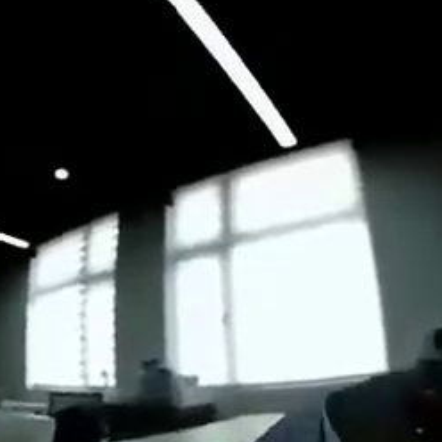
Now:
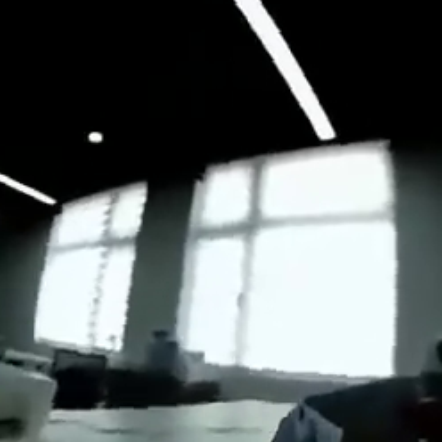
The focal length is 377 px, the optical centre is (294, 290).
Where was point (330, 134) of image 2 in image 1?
[292, 141]
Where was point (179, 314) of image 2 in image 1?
[166, 341]
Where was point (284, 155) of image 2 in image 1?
[249, 168]
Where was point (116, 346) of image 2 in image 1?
[109, 382]
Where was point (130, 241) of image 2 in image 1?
[109, 275]
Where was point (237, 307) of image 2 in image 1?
[224, 326]
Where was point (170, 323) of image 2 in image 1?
[159, 351]
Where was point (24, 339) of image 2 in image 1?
[17, 387]
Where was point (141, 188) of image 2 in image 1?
[113, 220]
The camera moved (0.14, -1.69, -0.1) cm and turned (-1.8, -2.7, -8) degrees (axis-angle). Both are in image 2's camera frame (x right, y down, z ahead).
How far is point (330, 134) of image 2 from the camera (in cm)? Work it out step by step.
Same point in image 1: (292, 141)
Lens distortion: too large to triangulate
Depth by eye ≈ 254.4 cm
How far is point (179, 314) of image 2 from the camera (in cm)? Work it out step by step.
Same point in image 1: (166, 341)
Lens distortion: too large to triangulate
Depth by eye ≈ 304.8 cm
